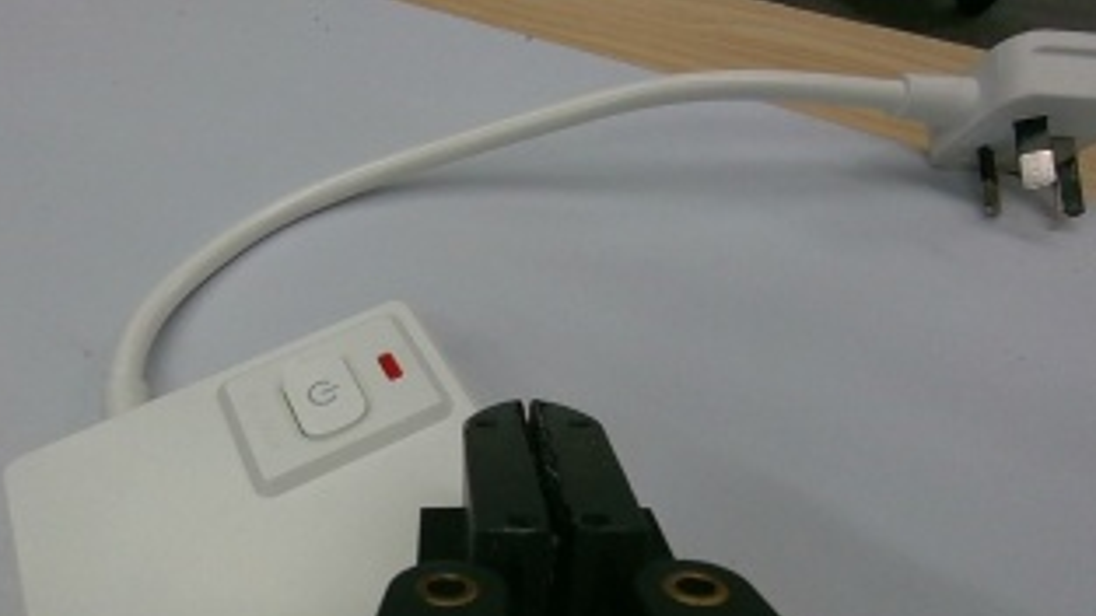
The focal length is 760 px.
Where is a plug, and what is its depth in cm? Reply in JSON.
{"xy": [1034, 103], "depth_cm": 17.6}
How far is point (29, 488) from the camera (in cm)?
13.9
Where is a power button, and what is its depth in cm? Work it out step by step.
Pixel: (320, 407)
Edge pixels: (290, 408), (355, 381)
Size in pixels = √((355 − 290)² + (408 − 381)²) = 70 px
Physical size ≈ 1.3 cm
Depth = focal length × physical size ÷ size in pixels = 760 × 1.3 ÷ 70 = 14.1 cm
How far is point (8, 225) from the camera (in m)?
0.220
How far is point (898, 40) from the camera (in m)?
0.276
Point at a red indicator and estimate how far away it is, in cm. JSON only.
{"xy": [390, 365], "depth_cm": 14.6}
